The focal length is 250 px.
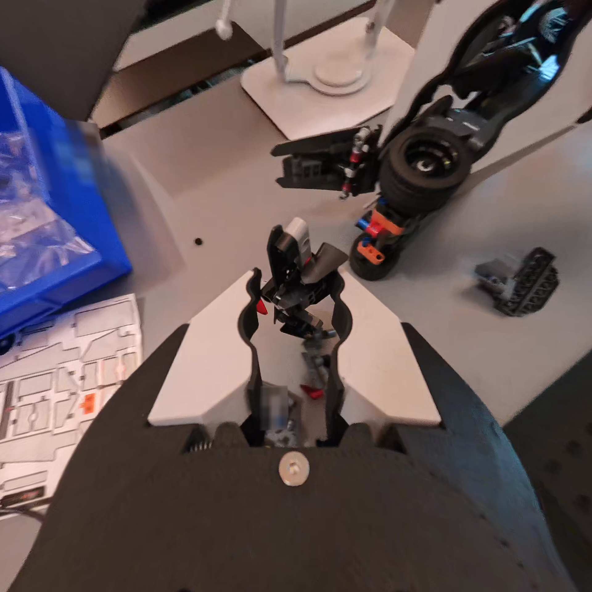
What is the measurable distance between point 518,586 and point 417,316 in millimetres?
211

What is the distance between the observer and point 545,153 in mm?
281

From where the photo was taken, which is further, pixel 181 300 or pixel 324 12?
pixel 324 12

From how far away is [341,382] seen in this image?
0.071 m

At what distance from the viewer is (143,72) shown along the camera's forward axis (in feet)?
1.156

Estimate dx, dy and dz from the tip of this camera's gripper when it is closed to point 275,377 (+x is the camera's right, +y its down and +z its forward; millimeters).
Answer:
(-18, 87, 67)

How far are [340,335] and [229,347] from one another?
0.153 feet

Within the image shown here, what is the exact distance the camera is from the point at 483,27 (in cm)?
11.7

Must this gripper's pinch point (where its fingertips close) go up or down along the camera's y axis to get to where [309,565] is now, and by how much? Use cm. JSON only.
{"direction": "down", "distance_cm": 5.7}

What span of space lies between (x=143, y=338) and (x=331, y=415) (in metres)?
0.184

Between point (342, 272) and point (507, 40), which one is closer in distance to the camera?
point (342, 272)

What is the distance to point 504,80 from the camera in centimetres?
15.6

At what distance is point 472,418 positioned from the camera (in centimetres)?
6.2

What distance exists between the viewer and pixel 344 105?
313mm

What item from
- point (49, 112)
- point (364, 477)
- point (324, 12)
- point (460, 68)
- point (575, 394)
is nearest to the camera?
point (364, 477)

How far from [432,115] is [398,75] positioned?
0.854ft

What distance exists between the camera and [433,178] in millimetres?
126

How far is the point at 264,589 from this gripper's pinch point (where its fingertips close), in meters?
0.129

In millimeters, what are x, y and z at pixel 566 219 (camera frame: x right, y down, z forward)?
(276, -78, 254)

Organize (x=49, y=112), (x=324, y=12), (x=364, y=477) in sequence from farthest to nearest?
(x=324, y=12), (x=49, y=112), (x=364, y=477)

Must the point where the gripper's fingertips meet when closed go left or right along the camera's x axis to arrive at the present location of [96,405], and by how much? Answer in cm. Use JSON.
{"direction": "left", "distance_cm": 17.4}

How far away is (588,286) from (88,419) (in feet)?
1.521

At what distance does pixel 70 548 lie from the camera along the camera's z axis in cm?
4.3

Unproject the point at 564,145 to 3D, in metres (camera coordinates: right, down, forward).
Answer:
(0.305, -0.171, 0.283)

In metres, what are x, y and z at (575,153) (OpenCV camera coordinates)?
(0.314, -0.161, 0.279)

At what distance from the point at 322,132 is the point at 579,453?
14.69 inches
